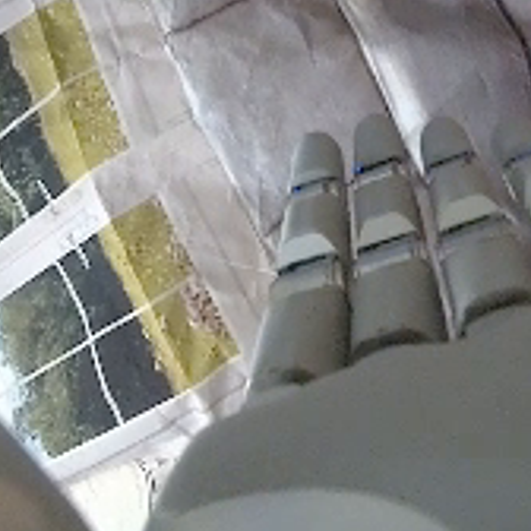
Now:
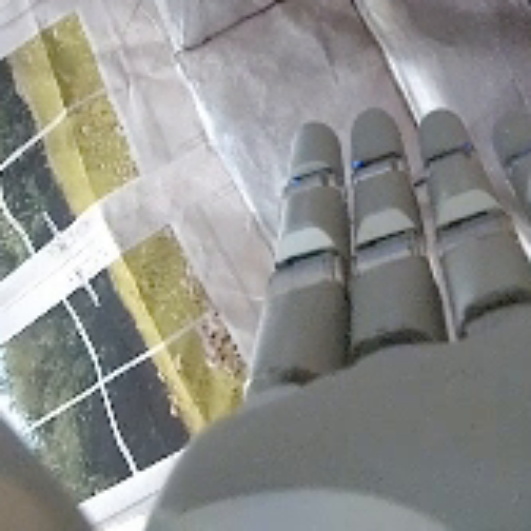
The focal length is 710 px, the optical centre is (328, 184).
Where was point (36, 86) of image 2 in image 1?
[32, 62]
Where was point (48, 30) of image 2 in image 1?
[44, 8]
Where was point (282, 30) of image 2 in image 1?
[264, 15]
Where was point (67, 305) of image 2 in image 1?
[59, 267]
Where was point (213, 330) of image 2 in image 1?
[195, 292]
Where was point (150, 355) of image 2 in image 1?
[136, 315]
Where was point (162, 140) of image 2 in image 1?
[151, 115]
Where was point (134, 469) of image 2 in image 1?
[120, 419]
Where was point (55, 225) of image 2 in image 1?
[48, 193]
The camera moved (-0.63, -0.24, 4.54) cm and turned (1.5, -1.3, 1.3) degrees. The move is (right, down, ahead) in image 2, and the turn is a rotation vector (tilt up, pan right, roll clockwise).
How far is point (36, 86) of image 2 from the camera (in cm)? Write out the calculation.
In image 1: (32, 62)
Lens distortion: small, but non-square pixels can throw off triangulation
Depth ≈ 59.5 cm
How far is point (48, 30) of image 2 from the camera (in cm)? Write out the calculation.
In image 1: (44, 8)
Lens distortion: small, but non-square pixels can throw off triangulation
Depth ≈ 60.2 cm
